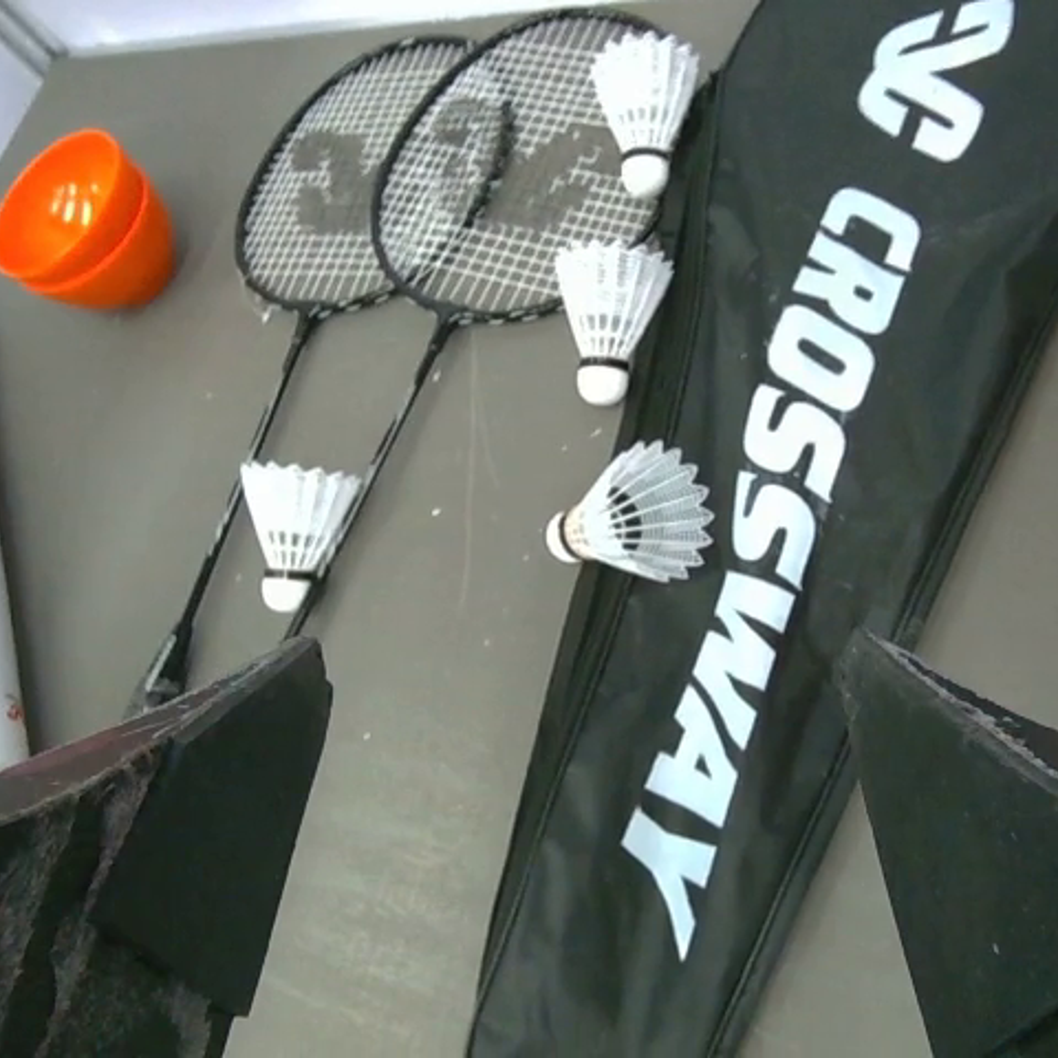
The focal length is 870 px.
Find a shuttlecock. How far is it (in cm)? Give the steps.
Location: (640, 523)
Edge pixels: (596, 480), (684, 575)
Size in the image = sqrt((684 - 596)**2 + (575 - 480)**2) = 129 px
Physical size ~ 6.0 cm
Distance from the camera = focal length * physical size / size in the image = 870 * 6.0 / 129 = 40.5 cm
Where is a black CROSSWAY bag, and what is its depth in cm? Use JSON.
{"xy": [900, 188], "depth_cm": 44.5}
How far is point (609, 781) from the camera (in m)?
0.381
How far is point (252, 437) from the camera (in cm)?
53.9
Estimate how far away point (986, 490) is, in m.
0.389
